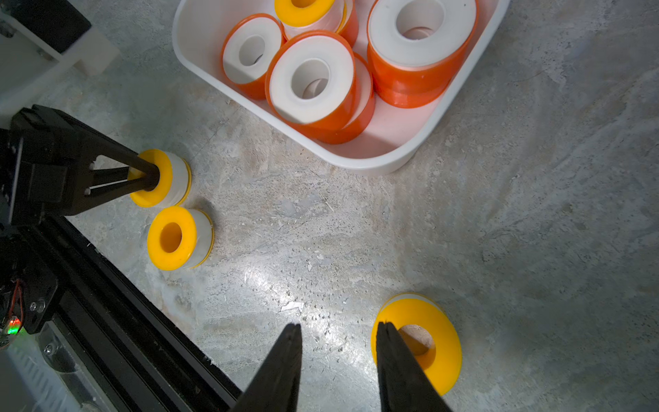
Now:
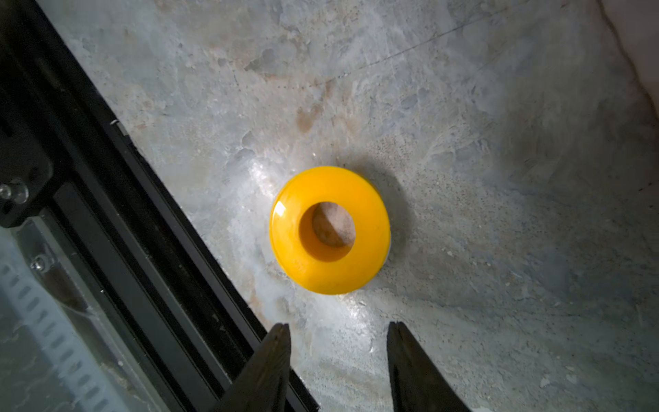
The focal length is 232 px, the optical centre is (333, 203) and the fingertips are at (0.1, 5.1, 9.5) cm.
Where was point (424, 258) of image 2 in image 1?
[233, 233]
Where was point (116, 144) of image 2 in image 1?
[89, 255]
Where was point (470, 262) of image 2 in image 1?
[253, 223]
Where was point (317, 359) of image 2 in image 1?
[201, 325]
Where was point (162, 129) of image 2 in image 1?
[110, 236]
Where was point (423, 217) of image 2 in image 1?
[226, 213]
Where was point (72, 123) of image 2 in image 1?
[69, 256]
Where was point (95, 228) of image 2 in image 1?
[80, 310]
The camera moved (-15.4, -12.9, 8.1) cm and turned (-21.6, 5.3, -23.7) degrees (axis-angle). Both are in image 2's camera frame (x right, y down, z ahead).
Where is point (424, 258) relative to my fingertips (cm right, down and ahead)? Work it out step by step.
Same point in image 1: (233, 233)
Lens distortion: small
With the camera's turn undone = (233, 233) rotated by (21.6, -5.3, 23.7) degrees = (215, 93)
Parallax in x = 215 − 424 = -209 px
Pixels from centre = 215 − 333 = -118 px
Depth = (focal length × move right − pixels from centre × move ahead) ÷ parallax = (232 × (-15.4) − (-118) × 8.1) ÷ (-209) = (-3572.8 − (-955.8)) ÷ (-209) = -2617 ÷ (-209) = 12.5 cm
Right of the camera ≈ 4.9 cm
Down from the camera ≈ 2.7 cm
From the fingertips = (right, down, depth) − fingertips = (4.9, 2.7, 12.5) − (0.1, 5.1, 9.5) = (4.8, -2.4, 3.0) cm
Would closing now pinch that exact spot? no
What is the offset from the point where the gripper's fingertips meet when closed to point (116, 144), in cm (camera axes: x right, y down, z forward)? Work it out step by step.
Same point in image 1: (89, 255)
Lens distortion: small, but non-square pixels can throw off triangulation
Depth ≈ 15.0 cm
Right of the camera ≈ -14.1 cm
Down from the camera ≈ -3.6 cm
From the fingertips = (right, down, depth) − fingertips = (-14.1, -3.6, 15.0) − (0.1, 5.1, 9.5) = (-14.2, -8.7, 5.5) cm
Would closing now pinch that exact spot? no
